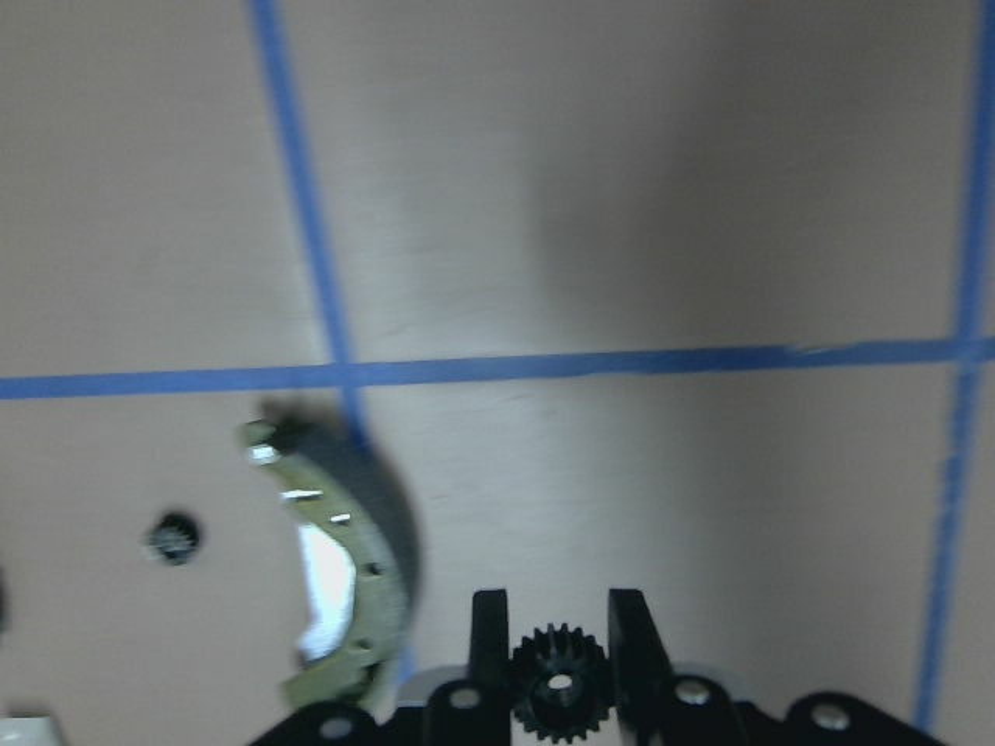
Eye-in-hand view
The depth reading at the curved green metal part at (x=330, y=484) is 28 cm.
